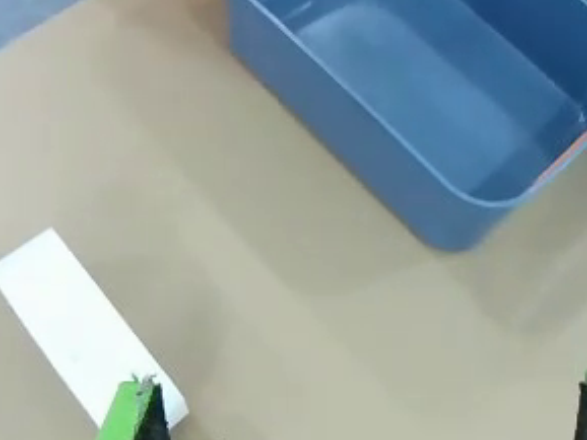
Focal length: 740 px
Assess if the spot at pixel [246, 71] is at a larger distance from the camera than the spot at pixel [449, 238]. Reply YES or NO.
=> YES.
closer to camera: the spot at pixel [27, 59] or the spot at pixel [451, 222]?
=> spot at pixel [451, 222]
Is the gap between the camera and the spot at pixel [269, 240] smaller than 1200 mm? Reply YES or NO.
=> YES.
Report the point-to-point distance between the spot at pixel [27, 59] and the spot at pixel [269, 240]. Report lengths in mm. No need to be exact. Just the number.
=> 245
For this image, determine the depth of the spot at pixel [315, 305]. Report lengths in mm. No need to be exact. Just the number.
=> 488
